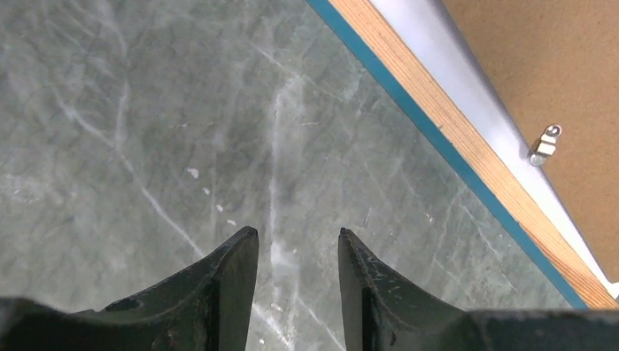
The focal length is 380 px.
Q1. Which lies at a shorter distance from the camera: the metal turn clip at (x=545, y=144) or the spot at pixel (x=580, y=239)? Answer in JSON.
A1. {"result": "metal turn clip at (x=545, y=144)"}

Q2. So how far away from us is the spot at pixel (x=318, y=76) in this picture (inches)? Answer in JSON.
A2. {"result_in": 7.4}

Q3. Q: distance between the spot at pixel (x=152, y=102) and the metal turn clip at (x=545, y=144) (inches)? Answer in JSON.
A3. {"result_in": 7.7}

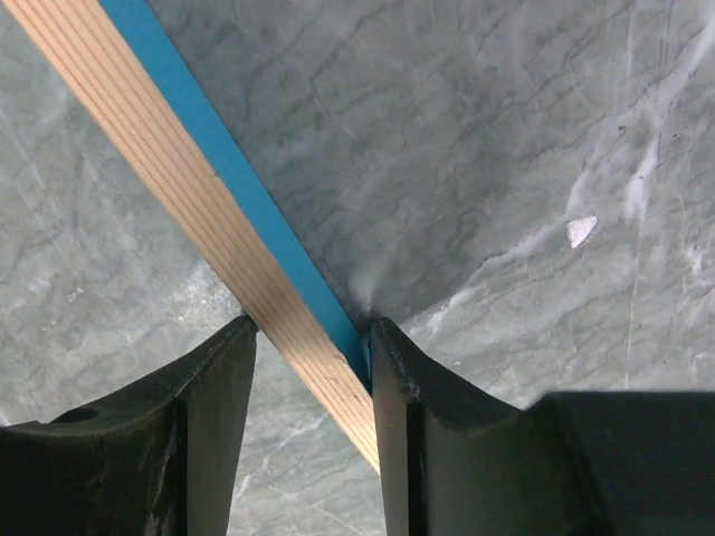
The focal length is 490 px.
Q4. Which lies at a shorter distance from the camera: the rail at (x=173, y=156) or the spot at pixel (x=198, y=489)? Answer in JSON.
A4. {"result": "spot at pixel (x=198, y=489)"}

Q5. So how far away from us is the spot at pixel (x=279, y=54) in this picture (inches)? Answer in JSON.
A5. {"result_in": 4.2}

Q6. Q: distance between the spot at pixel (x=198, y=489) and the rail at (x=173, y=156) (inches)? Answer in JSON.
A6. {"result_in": 2.7}

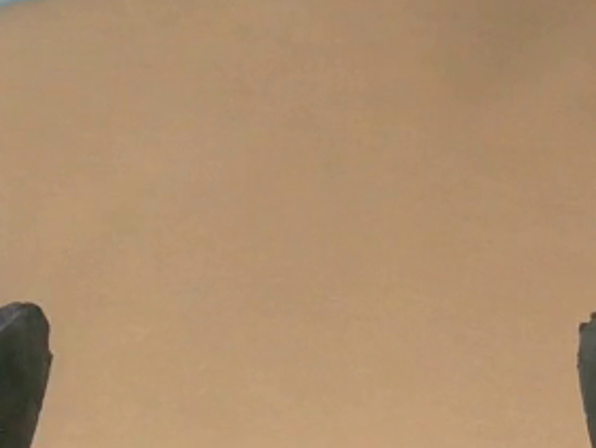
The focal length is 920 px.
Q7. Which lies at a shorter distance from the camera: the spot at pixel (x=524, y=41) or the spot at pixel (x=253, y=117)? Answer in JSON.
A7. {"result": "spot at pixel (x=524, y=41)"}

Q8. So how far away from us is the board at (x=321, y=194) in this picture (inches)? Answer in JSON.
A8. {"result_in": 12.0}

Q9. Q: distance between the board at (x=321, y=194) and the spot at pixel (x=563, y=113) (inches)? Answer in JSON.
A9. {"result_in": 3.3}

